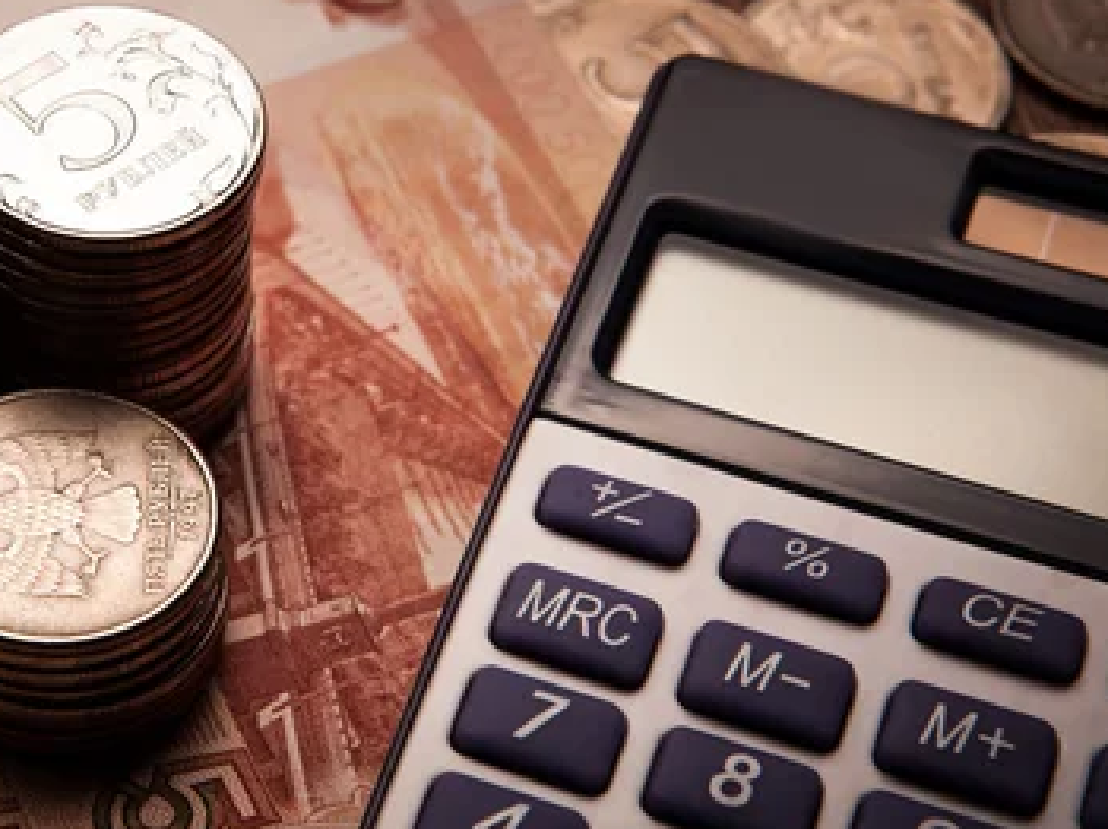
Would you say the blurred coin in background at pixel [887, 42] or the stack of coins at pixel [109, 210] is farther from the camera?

The blurred coin in background.

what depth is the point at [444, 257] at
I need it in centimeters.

30 cm.

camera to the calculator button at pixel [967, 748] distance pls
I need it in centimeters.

23 cm.

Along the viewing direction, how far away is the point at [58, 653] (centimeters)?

25 cm.

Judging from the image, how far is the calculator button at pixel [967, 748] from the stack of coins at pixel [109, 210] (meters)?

0.08 m.

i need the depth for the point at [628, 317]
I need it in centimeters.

25 cm.

